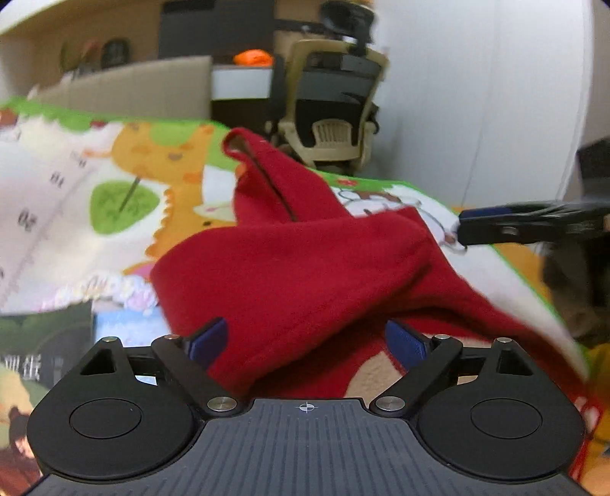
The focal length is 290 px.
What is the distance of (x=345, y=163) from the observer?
4.043 feet

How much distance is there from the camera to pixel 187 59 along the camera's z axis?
3.288 ft

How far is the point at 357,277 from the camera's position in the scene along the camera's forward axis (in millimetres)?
232

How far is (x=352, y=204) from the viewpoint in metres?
0.497

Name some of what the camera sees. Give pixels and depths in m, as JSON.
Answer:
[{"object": "cartoon-print mat", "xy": [76, 183], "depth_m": 0.366}, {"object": "red garment", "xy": [305, 275], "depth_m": 0.230}, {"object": "office chair", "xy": [336, 114], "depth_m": 1.112}]

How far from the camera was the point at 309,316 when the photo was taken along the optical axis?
199 mm

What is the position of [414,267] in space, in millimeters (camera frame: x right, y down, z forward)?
(97, 14, 242)

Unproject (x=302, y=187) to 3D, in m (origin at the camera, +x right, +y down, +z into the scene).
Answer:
(-0.005, -0.084, 0.368)

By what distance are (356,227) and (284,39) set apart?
1.753 m

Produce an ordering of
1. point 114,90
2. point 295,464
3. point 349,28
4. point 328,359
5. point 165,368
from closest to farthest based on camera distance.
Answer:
1. point 295,464
2. point 165,368
3. point 328,359
4. point 349,28
5. point 114,90

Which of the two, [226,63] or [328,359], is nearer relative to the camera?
[328,359]

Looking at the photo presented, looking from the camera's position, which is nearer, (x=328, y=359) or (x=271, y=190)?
(x=328, y=359)

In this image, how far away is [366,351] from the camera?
223 mm

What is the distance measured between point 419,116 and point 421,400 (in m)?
1.377

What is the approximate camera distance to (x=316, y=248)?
0.251 metres

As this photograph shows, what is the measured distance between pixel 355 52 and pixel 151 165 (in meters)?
0.814

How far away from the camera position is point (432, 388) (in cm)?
6.6

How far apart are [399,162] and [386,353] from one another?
1.345 m
